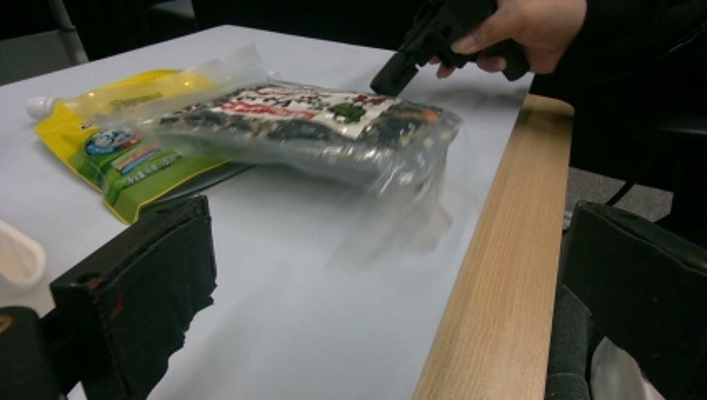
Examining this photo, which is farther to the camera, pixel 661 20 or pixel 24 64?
pixel 24 64

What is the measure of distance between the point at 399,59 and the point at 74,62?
170.5 centimetres

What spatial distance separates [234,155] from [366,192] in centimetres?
9.1

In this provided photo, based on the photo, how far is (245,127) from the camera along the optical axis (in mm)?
228

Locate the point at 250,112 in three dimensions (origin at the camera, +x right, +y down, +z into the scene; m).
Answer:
(-0.069, -0.059, 0.242)

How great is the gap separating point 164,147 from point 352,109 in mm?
132

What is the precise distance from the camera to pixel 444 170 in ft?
0.907

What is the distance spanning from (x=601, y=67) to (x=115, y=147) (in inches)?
15.61

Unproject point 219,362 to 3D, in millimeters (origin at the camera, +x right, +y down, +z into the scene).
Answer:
(-58, 69, 154)

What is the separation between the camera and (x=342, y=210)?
0.235 metres

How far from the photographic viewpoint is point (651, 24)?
283 millimetres

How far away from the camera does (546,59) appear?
0.331 metres

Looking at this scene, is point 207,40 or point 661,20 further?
point 207,40

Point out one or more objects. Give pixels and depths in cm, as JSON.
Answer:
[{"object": "yellow-green spouted pouch", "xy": [107, 140], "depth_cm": 25.6}]

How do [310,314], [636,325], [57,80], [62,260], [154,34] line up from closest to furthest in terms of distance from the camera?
[636,325] → [310,314] → [62,260] → [57,80] → [154,34]

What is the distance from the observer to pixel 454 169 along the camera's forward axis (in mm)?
278

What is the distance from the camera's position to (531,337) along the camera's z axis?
0.189 meters

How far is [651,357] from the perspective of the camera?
0.224 feet
